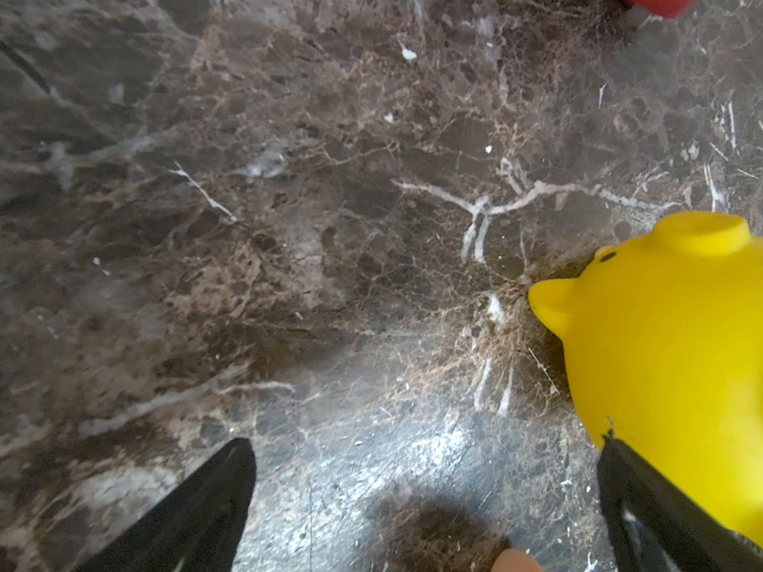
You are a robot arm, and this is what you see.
[request] What depth would a depth sensor at the camera report for the yellow piggy bank at (717,345) (inches)? No need to be exact.
[reply] 4 inches
[request] What move in the plane at right angles to the fingers makes the tool tip face the yellow piggy bank at (717,345) head-on (inches)? No need to be exact.
[reply] right 4 inches, up 1 inch
